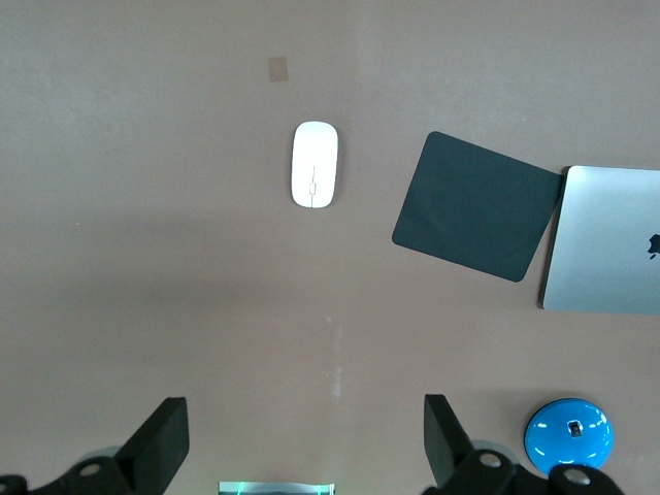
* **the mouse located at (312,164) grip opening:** 5.9 cm
